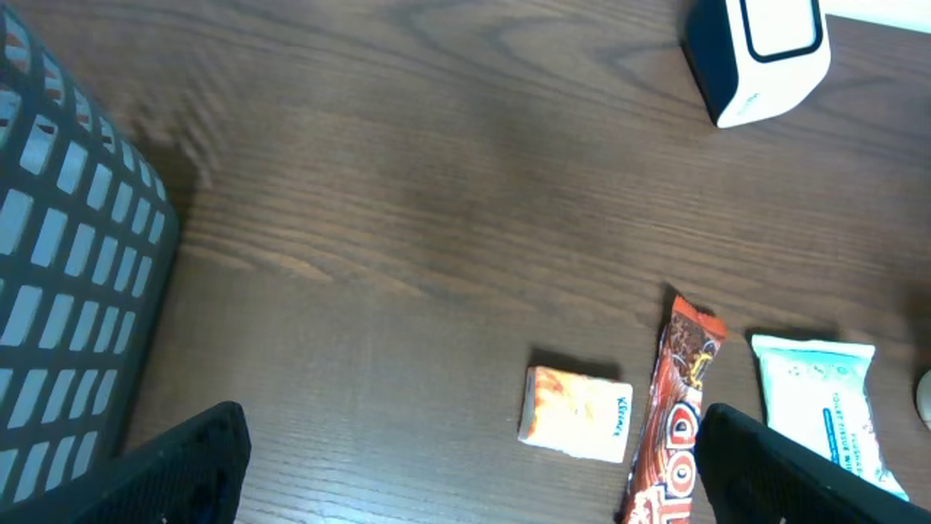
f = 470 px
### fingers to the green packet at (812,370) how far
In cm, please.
37.2

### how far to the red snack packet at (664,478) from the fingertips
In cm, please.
29.6

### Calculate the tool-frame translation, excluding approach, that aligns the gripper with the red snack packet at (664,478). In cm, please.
right: 13.7; down: 20.8

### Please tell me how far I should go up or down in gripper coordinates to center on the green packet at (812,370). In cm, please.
down: 15.7

